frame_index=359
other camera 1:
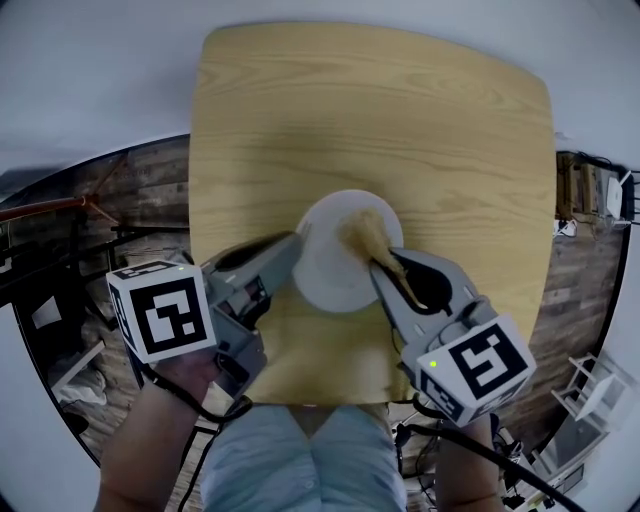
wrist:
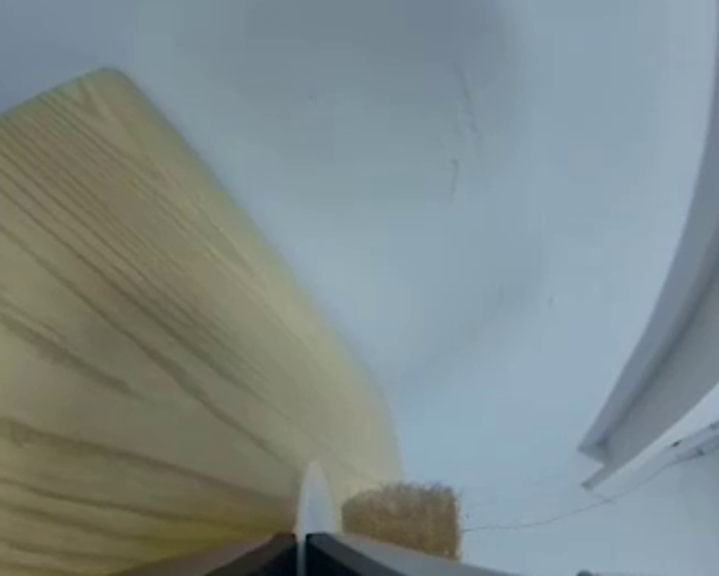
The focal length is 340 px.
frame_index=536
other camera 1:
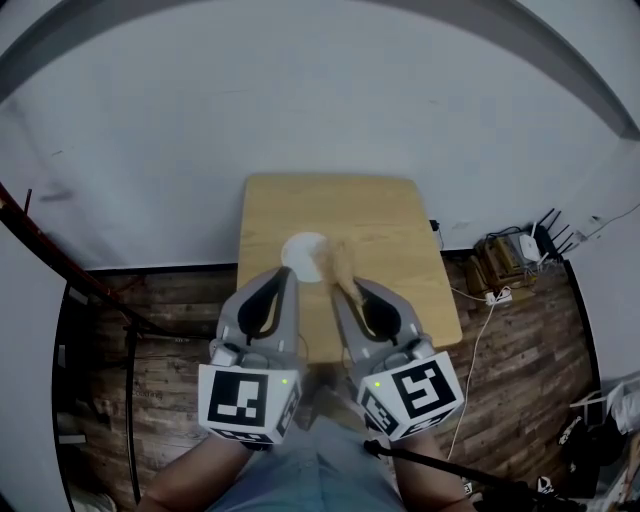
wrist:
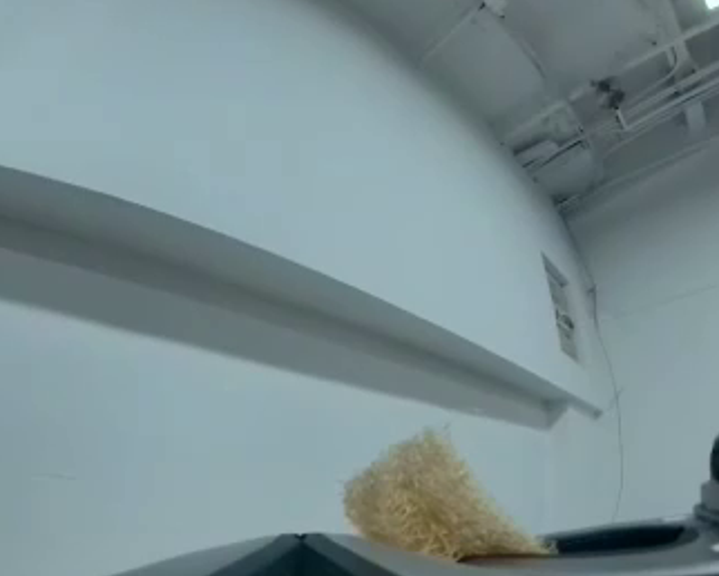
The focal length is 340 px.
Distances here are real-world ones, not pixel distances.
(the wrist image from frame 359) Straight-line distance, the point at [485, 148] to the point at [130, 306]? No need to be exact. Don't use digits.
Thirty-five centimetres
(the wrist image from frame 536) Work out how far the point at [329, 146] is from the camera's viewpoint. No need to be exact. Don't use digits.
Eighty-six centimetres
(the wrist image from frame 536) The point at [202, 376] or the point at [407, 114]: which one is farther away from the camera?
The point at [407, 114]
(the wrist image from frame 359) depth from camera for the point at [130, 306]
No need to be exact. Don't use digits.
Thirteen centimetres
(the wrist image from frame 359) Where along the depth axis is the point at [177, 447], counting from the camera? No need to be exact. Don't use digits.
Twelve centimetres
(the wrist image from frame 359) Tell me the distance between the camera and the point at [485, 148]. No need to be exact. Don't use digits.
Thirty-five centimetres
